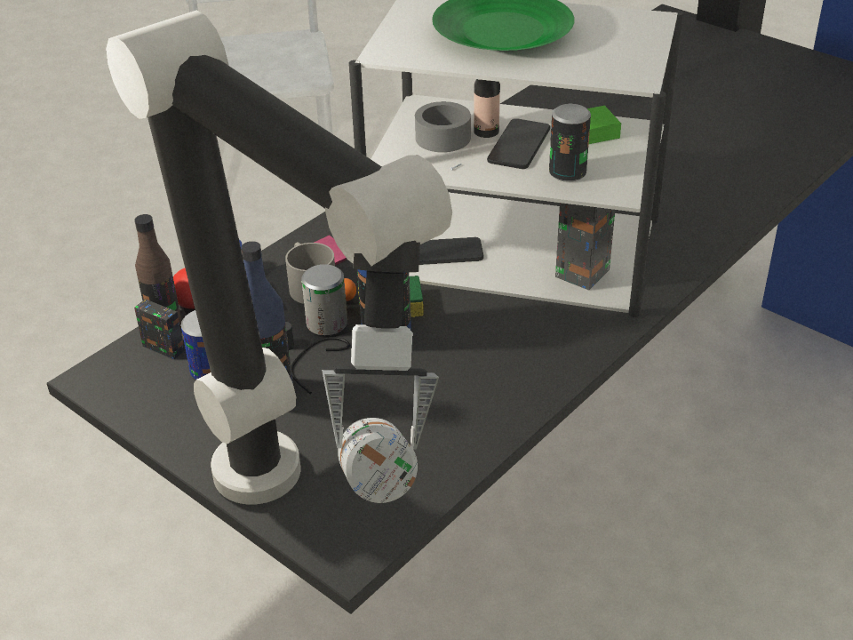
Q1. Let me know the depth of the can @ 324,300. Roughly is fine.
A1. ~2.0 meters

Q2. What is the depth value of the bottle @ 486,108? Roughly is fine.
A2. ~2.2 meters

Q3. Estimate depth: the phone @ 519,143. Roughly is fine.
A3. ~2.2 meters

Q4. Does the gap between the lens and the surface at 309,370 exceed 5 meters?
A4. No

